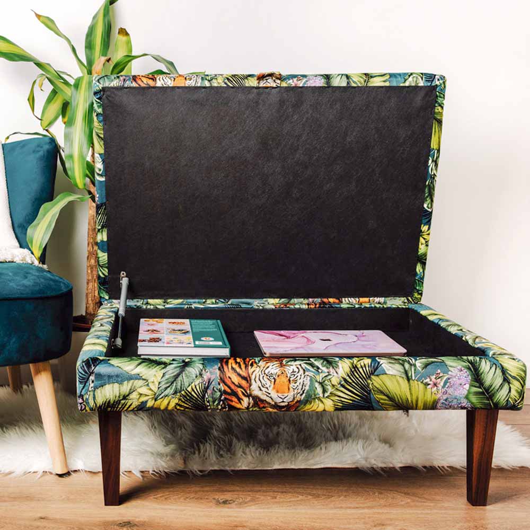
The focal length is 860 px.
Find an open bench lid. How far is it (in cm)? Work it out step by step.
Position in the image: (266, 184)
Opposite edges: (96, 190), (433, 179)
Span in pixels = sqrt((433 - 96)^2 + (190 - 179)^2) = 337 px
Real span ≈ 87.3 cm
Depth = focal length * real span / span in pixels = 860 * 87.3 / 337 = 222.8 cm
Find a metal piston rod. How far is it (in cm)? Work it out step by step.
Position in the image: (121, 308)
Opposite edges: (116, 349), (125, 272)
Span in pixels = sqrt((125 - 116)^2 + (349 - 272)^2) = 78 px
Real span ≈ 19.1 cm
Depth = focal length * real span / span in pixels = 860 * 19.1 / 78 = 210.6 cm
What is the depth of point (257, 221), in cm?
224.6
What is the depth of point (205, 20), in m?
2.793
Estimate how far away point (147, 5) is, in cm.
277.7
